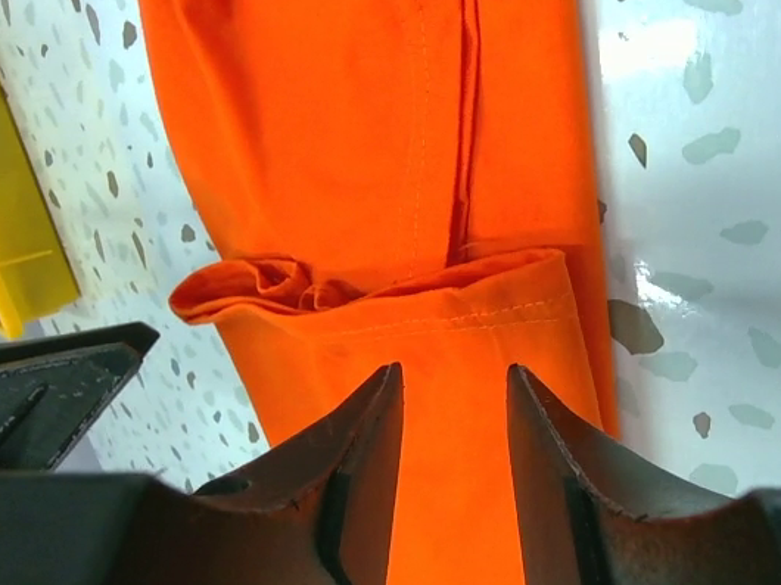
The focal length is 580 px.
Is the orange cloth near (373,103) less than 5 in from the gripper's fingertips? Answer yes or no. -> Yes.
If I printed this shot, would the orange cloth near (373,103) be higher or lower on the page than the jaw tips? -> Higher.
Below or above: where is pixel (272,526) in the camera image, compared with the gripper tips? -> Below.
